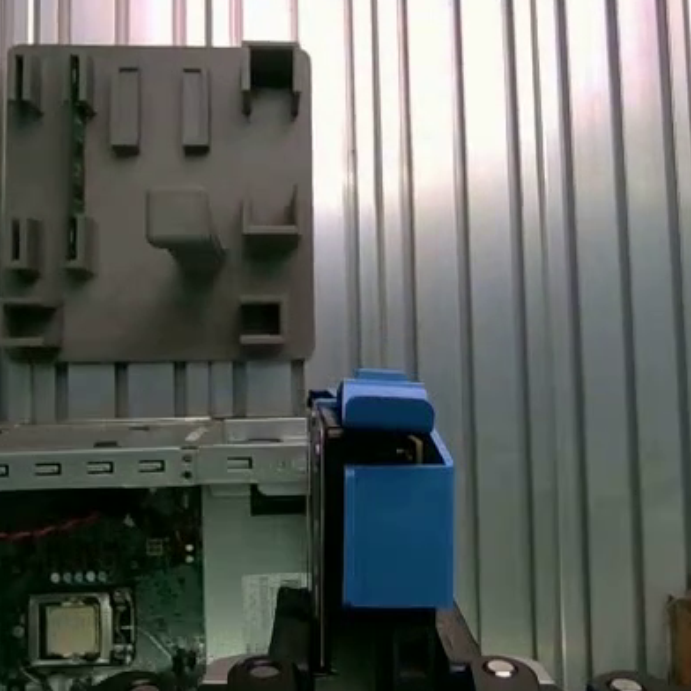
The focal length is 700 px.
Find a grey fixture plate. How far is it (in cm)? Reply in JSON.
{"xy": [154, 201], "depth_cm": 33.4}
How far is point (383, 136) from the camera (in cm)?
49.6
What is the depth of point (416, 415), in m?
0.127
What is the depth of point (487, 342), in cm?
49.2
